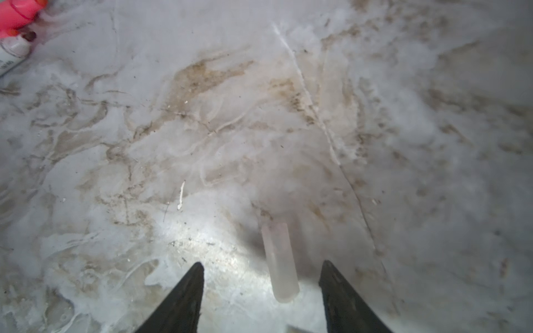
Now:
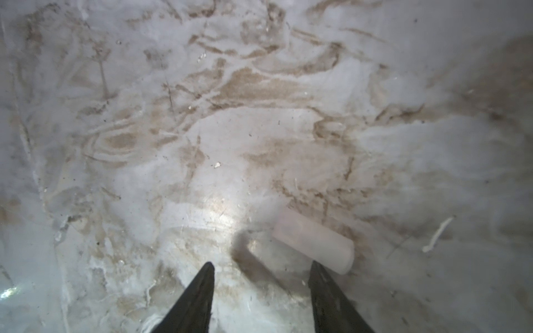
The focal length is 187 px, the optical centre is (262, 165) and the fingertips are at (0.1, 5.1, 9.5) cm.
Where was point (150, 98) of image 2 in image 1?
[17, 169]
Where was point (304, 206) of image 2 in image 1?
[115, 207]
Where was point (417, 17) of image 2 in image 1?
[135, 75]
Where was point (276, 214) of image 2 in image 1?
[102, 218]
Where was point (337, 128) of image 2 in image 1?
[117, 150]
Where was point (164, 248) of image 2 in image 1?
[46, 275]
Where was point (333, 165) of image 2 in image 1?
[121, 174]
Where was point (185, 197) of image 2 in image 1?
[51, 230]
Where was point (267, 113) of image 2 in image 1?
[81, 155]
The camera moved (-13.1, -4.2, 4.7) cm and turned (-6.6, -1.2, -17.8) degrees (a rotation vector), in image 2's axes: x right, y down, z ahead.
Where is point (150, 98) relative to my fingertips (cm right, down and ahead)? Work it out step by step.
Match in image 1: (17, 169)
Lens distortion: small
With the camera's turn undone = (17, 169) rotated by (6.6, 1.2, 17.8) degrees = (35, 73)
Shift in x = 35 - 150 = -115 px
Pixels from centre = 35 - 262 = -227 px
Depth = (focal length * move right - pixels from centre * move ahead) / shift = (187 * (-13.1) - (-227) * 4.7) / (-115) = (-2449.7 - (-1066.9)) / (-115) = -1382.8 / (-115) = 12.0 cm
Right of the camera ~ -7.2 cm
Down from the camera ~ -4.0 cm
Offset = (right, down, depth) - fingertips = (-7.2, -4.0, 12.0) - (0.1, 5.1, 9.5) = (-7.3, -9.1, 2.5) cm
Between the fingers? no
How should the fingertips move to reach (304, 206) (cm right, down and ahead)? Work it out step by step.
Match in image 1: (115, 207)
Lens distortion: small
With the camera's turn undone = (115, 207) rotated by (6.6, 1.2, 17.8) degrees = (120, 140)
Shift in x = 120 - 304 = -184 px
Pixels from centre = 120 - 262 = -142 px
Depth = (focal length * move right - pixels from centre * move ahead) / shift = (187 * (-13.1) - (-142) * 4.7) / (-184) = (-2449.7 - (-667.4)) / (-184) = -1782.3 / (-184) = 9.7 cm
Right of the camera = (x - centre x) * depth / focal length = (304 - 262) * 9.7 / 187 = 2.2 cm
Down from the camera = (y - centre y) * depth / focal length = (206 - 165) * 9.7 / 187 = 2.1 cm
Offset = (right, down, depth) - fingertips = (2.2, 2.1, 9.7) - (0.1, 5.1, 9.5) = (2.1, -3.0, 0.2) cm
Between the fingers? no
